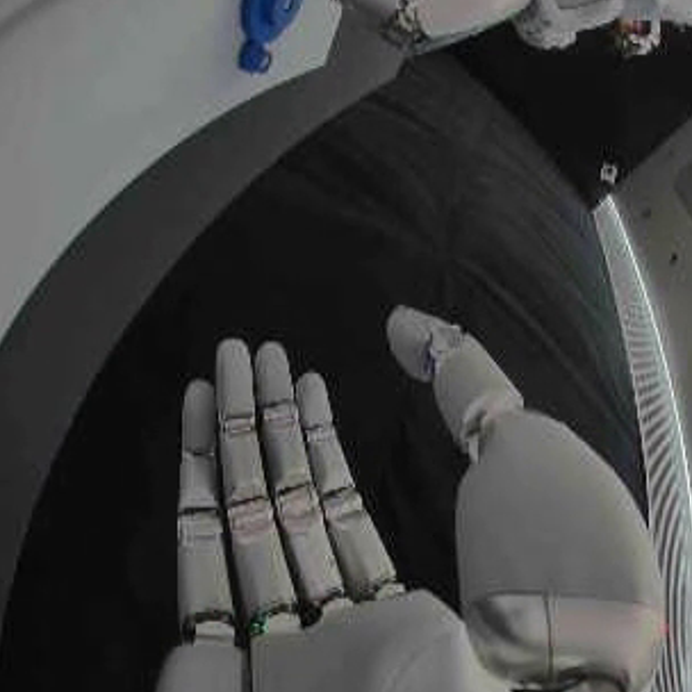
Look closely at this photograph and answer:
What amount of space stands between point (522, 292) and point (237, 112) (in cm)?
132.8

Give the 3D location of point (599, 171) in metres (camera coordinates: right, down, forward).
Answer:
(2.634, -1.704, 2.485)

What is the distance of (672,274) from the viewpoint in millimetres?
1421

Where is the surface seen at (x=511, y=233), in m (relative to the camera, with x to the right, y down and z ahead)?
(0.829, -0.503, 1.432)

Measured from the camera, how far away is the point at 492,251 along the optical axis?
1274 mm

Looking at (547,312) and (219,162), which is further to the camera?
(547,312)

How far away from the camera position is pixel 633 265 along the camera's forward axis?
1.88m

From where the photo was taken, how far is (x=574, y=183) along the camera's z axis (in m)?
2.74

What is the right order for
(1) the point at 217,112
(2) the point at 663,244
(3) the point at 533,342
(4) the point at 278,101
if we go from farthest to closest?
(2) the point at 663,244 → (3) the point at 533,342 → (4) the point at 278,101 → (1) the point at 217,112

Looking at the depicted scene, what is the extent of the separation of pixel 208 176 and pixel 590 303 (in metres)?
2.16

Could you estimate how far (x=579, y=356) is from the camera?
1267 millimetres

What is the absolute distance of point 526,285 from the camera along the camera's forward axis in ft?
4.22

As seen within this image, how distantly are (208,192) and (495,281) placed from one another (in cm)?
117.4

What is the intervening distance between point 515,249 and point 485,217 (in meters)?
0.20

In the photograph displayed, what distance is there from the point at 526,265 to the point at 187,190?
5.068 feet

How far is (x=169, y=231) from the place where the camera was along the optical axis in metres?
0.26

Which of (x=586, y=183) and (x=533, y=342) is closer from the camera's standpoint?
(x=533, y=342)

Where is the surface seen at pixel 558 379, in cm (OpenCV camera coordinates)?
(90.0, 8.4, 110.3)

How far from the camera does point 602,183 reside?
254.9cm

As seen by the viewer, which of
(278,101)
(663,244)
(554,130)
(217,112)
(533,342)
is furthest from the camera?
(554,130)

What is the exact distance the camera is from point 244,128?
0.28 metres

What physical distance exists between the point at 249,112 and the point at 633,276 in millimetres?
2922
